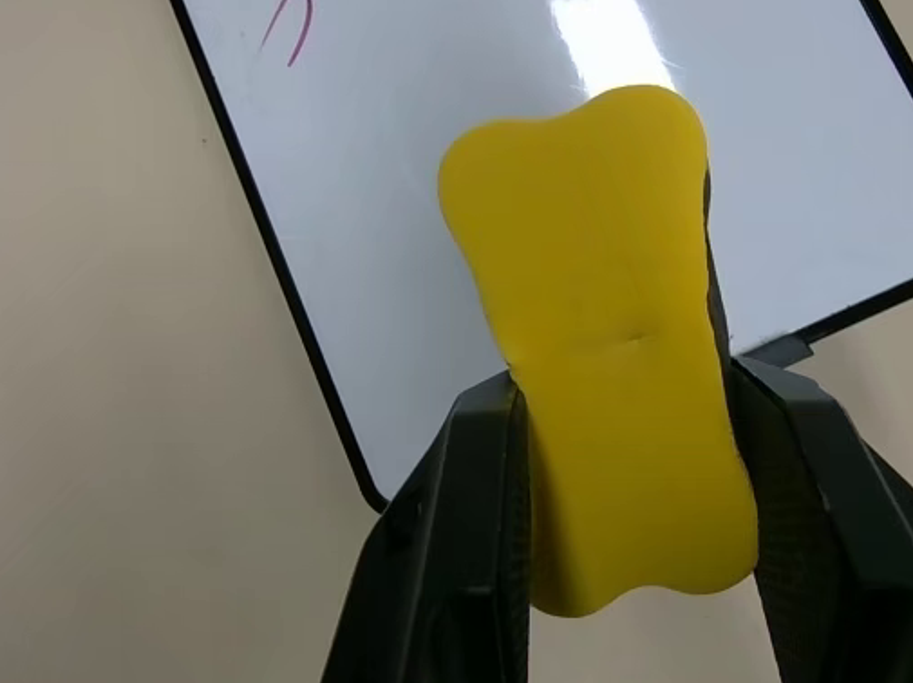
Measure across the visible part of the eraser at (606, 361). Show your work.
Physical size ~ 5.8 cm
Endpoints: (563, 117), (646, 584)
Apparent size = sqrt((646 - 563)**2 + (584 - 117)**2) = 474 px
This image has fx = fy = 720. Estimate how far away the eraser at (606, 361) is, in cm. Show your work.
Distance from the camera = focal length * physical size / apparent size = 720 * 5.8 / 474 = 8.8 cm
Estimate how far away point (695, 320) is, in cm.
8.5
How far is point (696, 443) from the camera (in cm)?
8.2
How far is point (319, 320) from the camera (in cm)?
22.7
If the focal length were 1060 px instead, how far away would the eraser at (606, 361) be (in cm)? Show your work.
Distance from the camera = focal length * physical size / apparent size = 1060 * 5.8 / 474 = 13.0 cm
